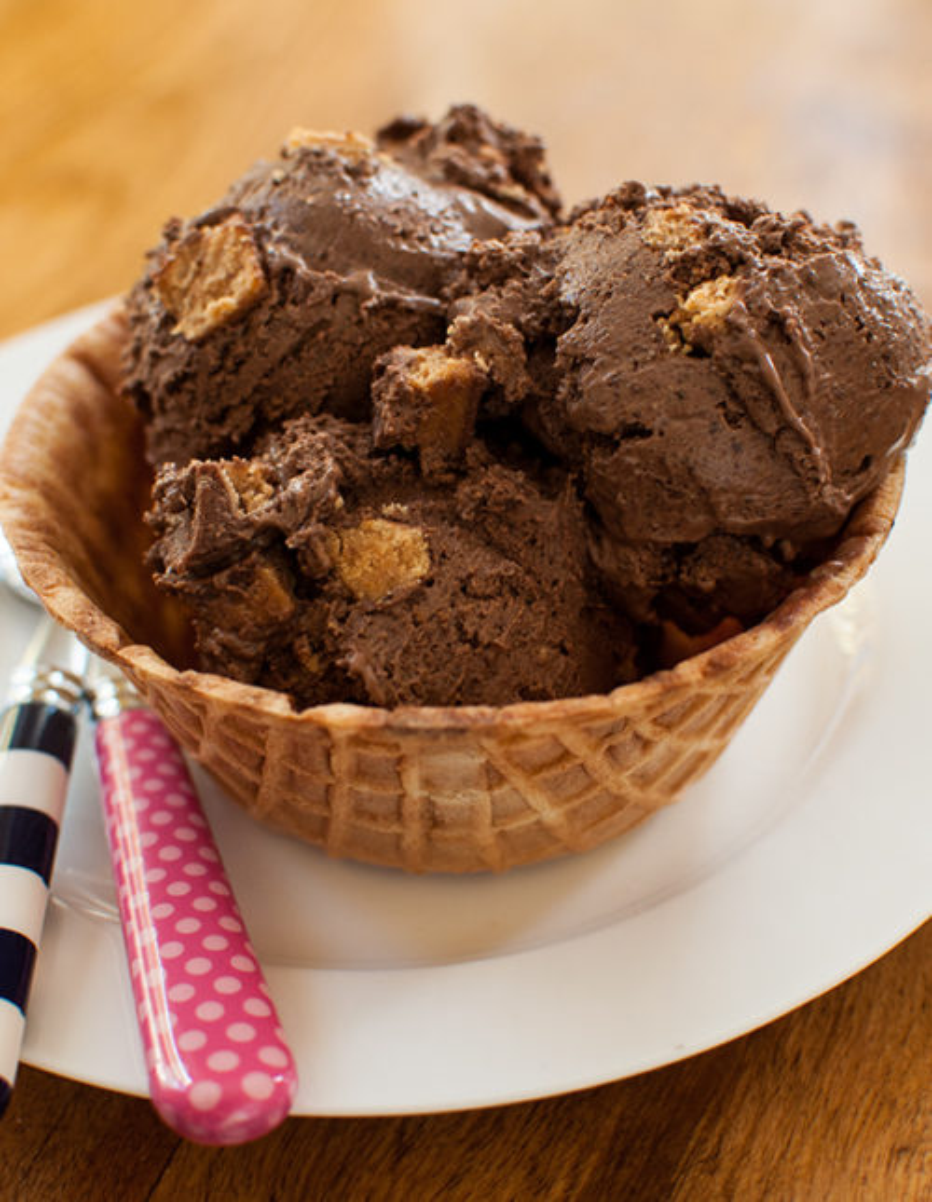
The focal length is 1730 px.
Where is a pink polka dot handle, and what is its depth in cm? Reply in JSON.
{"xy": [187, 947], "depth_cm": 20.6}
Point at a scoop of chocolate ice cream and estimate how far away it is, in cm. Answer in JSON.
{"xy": [386, 576], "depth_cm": 22.4}
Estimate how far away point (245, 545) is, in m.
0.220
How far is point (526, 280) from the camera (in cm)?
23.4
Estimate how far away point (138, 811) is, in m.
0.229
